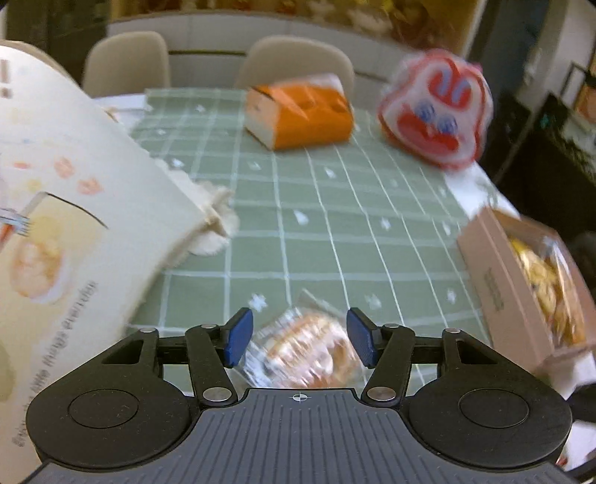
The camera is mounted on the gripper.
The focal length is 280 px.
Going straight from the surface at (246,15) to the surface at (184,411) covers 130.2 cm.
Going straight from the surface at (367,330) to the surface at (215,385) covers 6.4 cm.
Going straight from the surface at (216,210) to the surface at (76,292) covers 16.4 cm.
